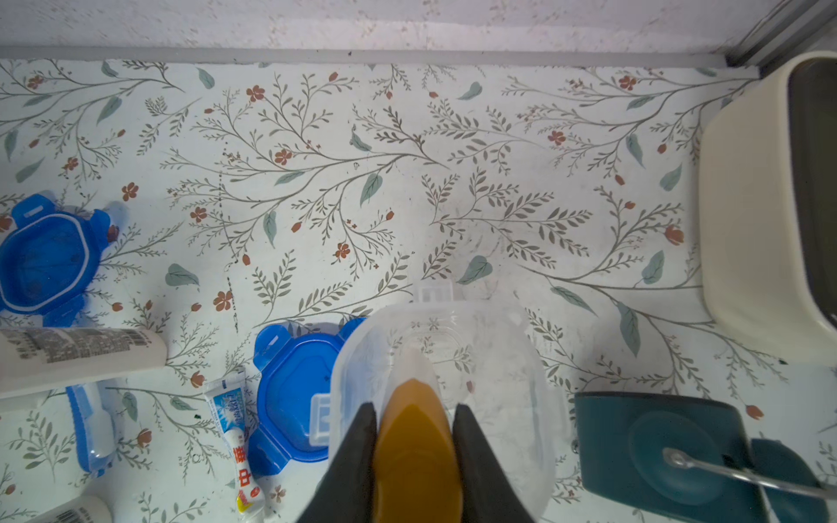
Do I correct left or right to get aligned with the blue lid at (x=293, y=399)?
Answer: The answer is left.
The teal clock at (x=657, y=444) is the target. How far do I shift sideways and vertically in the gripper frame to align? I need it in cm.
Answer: Shift 11.8 cm right and 5.3 cm down.
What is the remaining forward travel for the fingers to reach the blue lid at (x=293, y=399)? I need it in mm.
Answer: Approx. 96 mm.
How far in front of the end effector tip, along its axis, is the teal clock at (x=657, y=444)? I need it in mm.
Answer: About 28 mm along the axis.
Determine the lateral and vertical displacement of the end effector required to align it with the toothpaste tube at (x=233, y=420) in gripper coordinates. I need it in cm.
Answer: Move 13.5 cm left and 10.9 cm down.
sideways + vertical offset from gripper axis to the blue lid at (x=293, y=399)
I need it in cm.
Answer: Move 9.7 cm left and 10.9 cm down.
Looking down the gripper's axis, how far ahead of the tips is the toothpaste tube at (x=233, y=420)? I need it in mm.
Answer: I'd say 78 mm.
